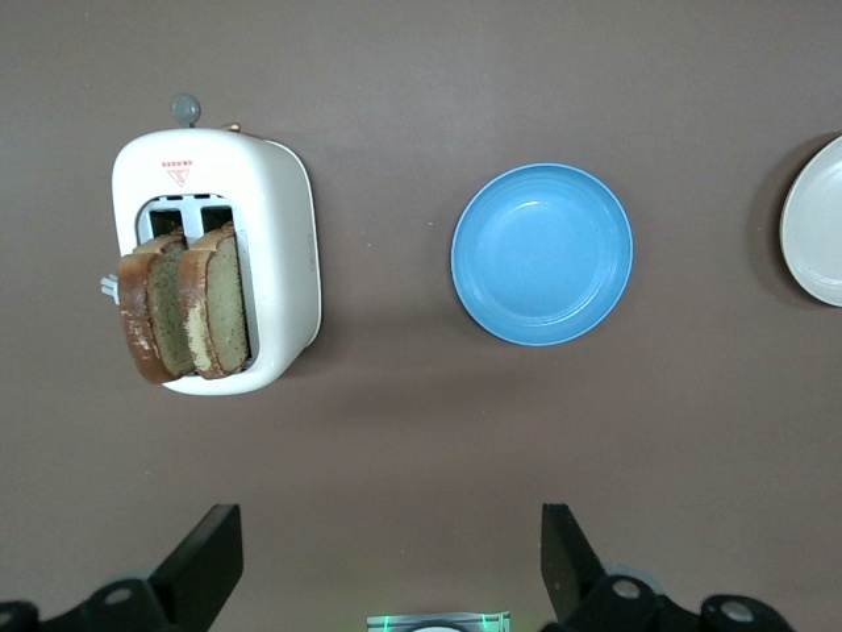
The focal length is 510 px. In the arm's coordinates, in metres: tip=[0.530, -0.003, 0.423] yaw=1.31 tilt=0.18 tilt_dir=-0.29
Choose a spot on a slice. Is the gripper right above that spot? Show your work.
Slice: at (208, 270)
Where the gripper would land: (417, 276)
Gap right in the picture ≈ -0.140 m
Gap up in the picture ≈ 0.048 m
Picture right, in the arm's axes = (cos(yaw), sin(yaw)) = (cos(1.31), sin(1.31)) = (0.258, 0.966)
Picture up, in the arm's axes = (-sin(yaw), cos(yaw)) = (-0.966, 0.258)
Move = gap right × picture right + gap up × picture up = -0.140 × (0.258, 0.966) + 0.048 × (-0.966, 0.258) = (-0.082, -0.123) m
Target = tip + move = (0.530, -0.003) + (-0.082, -0.123) = (0.448, -0.126) m
Length of the move = √((-0.082)² + (-0.123)²) = 0.148 m
Lined up (within 0.02 m)? 0.148 ≥ 0.02, so no
